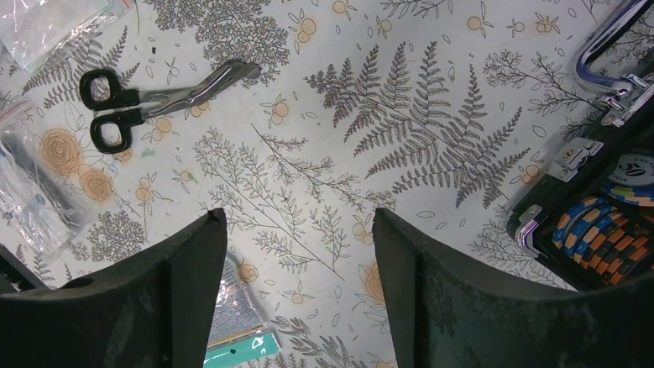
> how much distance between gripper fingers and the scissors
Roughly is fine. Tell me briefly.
The fingertips are 7 inches from the scissors.
